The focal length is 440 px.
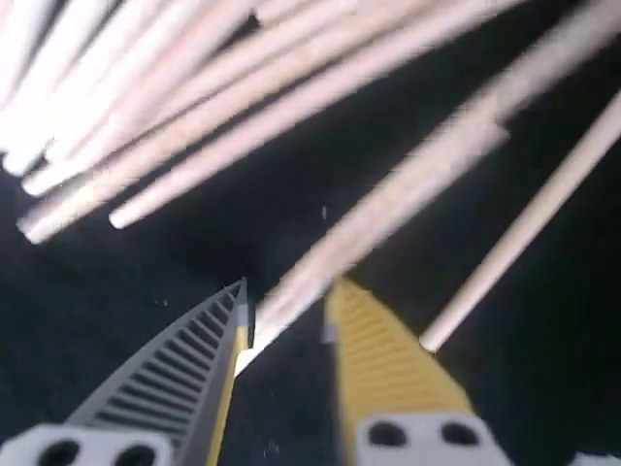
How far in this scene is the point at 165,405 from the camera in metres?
0.08

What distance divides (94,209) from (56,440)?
0.195 ft

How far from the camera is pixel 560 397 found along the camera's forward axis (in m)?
0.15

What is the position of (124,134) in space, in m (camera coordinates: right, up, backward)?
(-0.041, 0.022, -0.104)

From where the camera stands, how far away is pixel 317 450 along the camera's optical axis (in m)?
0.16

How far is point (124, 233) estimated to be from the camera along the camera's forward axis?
0.380 ft

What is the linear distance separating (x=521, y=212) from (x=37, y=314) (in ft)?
0.45

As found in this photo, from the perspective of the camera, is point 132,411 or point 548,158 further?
point 548,158

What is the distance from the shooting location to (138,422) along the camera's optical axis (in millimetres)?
78

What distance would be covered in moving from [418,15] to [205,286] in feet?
0.28

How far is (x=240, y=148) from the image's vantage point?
106 mm

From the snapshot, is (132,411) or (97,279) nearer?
(132,411)

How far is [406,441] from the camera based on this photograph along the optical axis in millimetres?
73

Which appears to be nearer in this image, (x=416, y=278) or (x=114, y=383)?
(x=114, y=383)

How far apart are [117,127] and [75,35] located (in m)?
0.02

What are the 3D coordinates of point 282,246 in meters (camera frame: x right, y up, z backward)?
(-0.004, -0.005, -0.119)

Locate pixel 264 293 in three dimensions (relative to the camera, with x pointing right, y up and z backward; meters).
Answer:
(-0.010, -0.019, -0.126)

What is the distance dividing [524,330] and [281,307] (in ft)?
0.25

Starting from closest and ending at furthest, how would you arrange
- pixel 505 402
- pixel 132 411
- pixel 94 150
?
pixel 132 411 → pixel 94 150 → pixel 505 402

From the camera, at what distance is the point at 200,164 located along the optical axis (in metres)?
0.11

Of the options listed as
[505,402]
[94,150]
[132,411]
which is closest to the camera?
[132,411]

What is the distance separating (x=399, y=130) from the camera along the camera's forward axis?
0.348 ft
